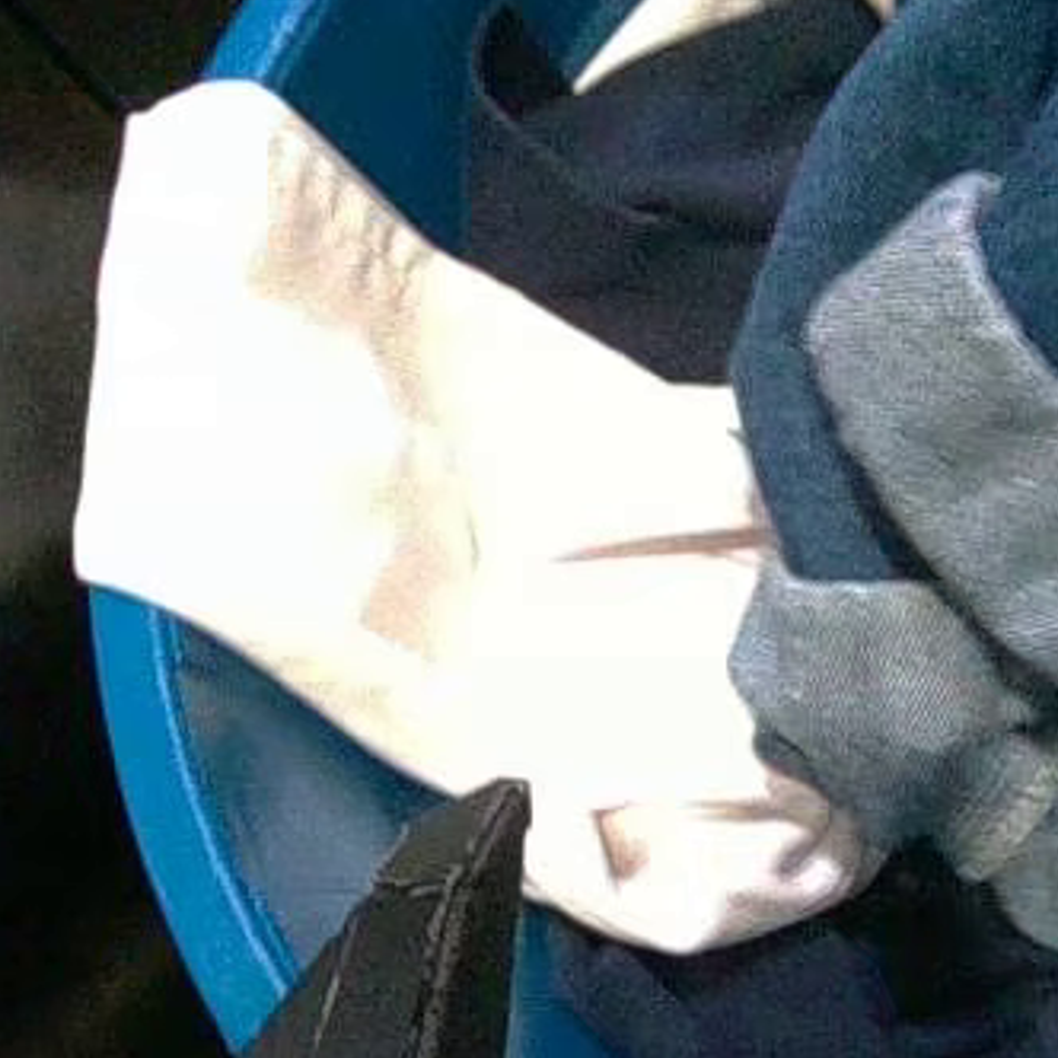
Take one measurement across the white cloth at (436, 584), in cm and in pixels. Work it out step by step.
True size ≈ 8.2 cm
Endpoints: (339, 725), (601, 348)
Size in the image = √((601 - 339)² + (725 - 348)²) = 459 px
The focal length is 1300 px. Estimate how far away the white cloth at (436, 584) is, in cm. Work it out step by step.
Distance = focal length · true size / size in the image = 1300 · 8.2 / 459 = 23.2 cm
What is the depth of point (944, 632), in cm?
16.6
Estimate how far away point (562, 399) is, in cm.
23.4
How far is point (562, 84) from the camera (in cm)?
24.6
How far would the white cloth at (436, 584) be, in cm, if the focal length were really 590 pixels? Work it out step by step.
Distance = focal length · true size / size in the image = 590 · 8.2 / 459 = 10.5 cm
